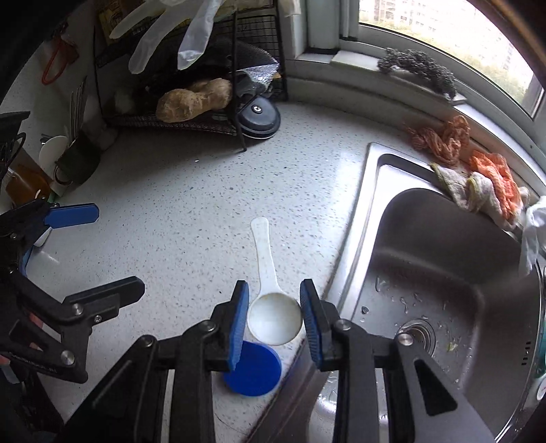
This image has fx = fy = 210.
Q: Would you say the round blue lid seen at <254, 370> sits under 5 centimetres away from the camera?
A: No.
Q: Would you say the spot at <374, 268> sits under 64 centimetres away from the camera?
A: Yes.
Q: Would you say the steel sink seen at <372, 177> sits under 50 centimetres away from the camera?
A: Yes.
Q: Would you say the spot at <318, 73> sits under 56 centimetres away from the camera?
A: Yes.
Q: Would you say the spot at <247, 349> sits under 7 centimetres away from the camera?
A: No.
